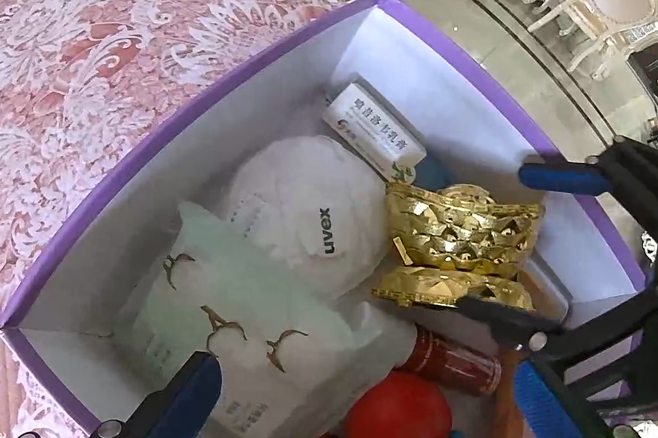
The width across the white carton works out to 3.6 cm.
Seen from the camera, the white uvex mask lies at a depth of 19.9 cm.
Of the two, the white carton and the red ball, the one nearest the camera is the red ball.
Between the gold ingot ornament and the green tissue pack, the one more in the foreground is the green tissue pack.
The purple box sits 10.0 cm from the camera.
